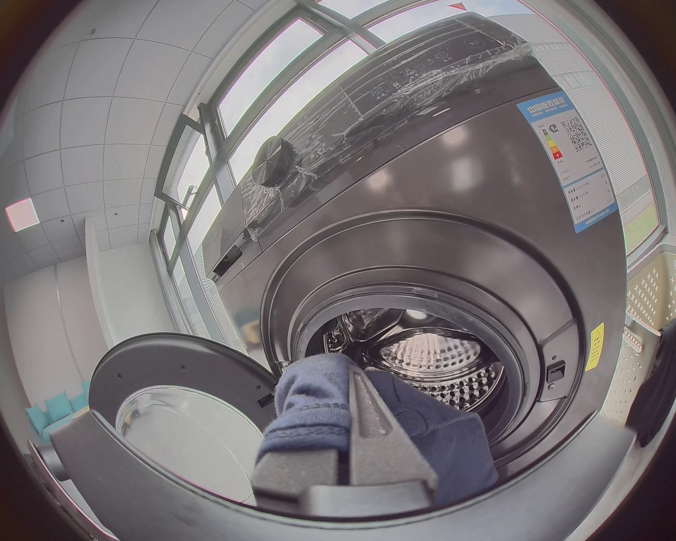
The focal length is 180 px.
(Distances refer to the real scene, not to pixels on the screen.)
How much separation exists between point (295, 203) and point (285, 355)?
0.25m

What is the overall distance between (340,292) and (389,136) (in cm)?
15.8

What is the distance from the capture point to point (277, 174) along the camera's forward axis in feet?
0.60

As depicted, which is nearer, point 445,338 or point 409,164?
point 409,164

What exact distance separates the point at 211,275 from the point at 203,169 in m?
2.01

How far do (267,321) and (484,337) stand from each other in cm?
29.2

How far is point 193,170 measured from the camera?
164.0cm

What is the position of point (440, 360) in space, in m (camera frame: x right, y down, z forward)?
(0.275, 0.245, 0.422)

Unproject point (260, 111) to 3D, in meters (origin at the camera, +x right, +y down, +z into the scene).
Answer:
(-0.615, -1.252, 1.085)

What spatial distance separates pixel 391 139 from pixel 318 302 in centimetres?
18.6

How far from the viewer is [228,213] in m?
0.26

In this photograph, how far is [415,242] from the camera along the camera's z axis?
0.15 meters

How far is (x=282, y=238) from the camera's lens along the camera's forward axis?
0.694ft

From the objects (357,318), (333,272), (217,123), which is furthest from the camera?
(217,123)

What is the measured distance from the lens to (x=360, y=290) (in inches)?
7.31

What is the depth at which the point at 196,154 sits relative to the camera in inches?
60.53

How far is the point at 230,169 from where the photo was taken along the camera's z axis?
140.8 cm

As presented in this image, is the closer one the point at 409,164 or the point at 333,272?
the point at 409,164

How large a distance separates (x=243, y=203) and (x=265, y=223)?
5.8cm

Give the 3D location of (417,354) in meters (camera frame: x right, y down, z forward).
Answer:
(0.222, 0.241, 0.466)

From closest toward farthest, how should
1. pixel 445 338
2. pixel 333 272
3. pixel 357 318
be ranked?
pixel 333 272, pixel 445 338, pixel 357 318

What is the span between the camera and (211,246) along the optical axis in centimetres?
30.7

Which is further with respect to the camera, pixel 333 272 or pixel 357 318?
pixel 357 318
